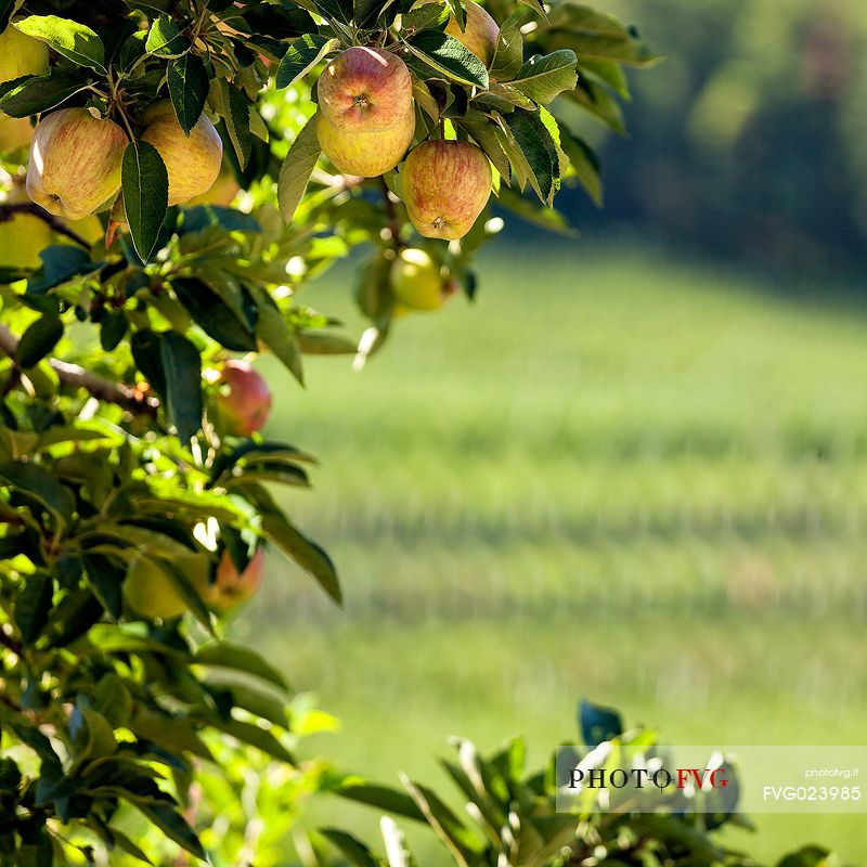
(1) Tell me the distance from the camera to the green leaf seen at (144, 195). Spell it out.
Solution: one hundred fifty-three centimetres
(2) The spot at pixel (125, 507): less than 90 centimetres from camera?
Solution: no
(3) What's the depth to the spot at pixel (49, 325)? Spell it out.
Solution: one hundred ninety centimetres
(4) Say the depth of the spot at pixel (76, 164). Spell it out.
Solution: one hundred fifty-one centimetres
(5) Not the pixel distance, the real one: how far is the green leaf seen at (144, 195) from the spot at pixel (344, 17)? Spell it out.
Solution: twenty centimetres
